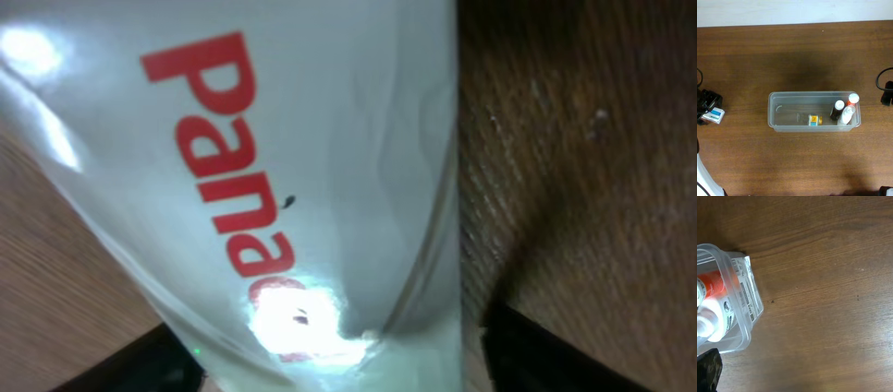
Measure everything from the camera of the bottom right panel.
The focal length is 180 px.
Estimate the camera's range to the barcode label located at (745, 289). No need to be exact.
That's 0.25 m.
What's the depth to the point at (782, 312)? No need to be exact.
About 0.31 m from the camera.
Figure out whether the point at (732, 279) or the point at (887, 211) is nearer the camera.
Going with the point at (732, 279).
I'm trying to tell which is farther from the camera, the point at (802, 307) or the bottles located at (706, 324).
That would be the point at (802, 307).
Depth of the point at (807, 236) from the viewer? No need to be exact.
It's about 0.27 m away.
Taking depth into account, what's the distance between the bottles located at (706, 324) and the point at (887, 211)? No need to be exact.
Straight line: 0.28 m.
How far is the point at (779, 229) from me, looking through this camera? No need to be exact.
Somewhere near 0.27 m.
